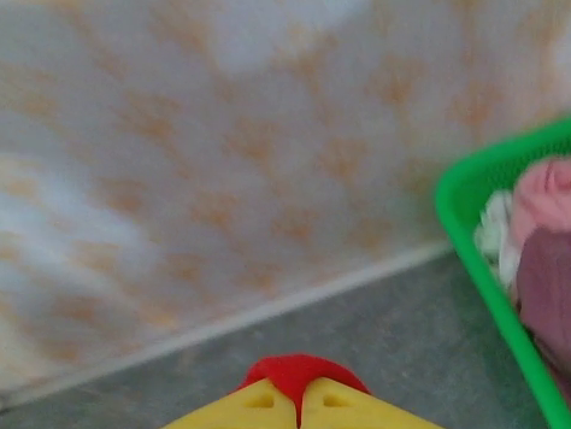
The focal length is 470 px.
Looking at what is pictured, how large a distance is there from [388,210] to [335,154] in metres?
0.110

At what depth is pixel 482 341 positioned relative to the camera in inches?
18.32

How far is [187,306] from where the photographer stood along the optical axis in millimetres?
598

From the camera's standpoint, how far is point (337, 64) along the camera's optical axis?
1.332 feet

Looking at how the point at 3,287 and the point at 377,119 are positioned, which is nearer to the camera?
the point at 377,119

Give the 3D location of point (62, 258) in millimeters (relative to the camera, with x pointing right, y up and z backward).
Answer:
(-239, -47, -510)

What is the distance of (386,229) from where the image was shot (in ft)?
1.835

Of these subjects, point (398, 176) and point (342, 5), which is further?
point (398, 176)

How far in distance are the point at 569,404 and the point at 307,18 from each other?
0.360m

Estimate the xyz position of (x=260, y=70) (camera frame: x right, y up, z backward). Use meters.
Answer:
(-0.021, 0.121, -0.399)

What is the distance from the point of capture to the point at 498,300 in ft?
1.269

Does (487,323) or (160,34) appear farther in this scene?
(487,323)

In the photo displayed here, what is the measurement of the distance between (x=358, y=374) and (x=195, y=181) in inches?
10.28

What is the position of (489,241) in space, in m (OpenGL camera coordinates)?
(0.204, -0.027, -0.463)

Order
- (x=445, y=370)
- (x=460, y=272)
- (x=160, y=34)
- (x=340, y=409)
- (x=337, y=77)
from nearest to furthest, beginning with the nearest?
1. (x=340, y=409)
2. (x=160, y=34)
3. (x=337, y=77)
4. (x=445, y=370)
5. (x=460, y=272)

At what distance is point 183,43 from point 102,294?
32.4 cm

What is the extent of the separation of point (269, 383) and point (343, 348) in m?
0.451

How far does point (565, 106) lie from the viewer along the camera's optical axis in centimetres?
47.5

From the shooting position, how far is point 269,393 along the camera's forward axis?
0.269 ft

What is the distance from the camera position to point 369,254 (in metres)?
0.577

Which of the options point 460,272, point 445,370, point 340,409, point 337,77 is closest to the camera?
point 340,409

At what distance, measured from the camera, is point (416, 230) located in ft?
1.858

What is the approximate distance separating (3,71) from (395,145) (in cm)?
34.8
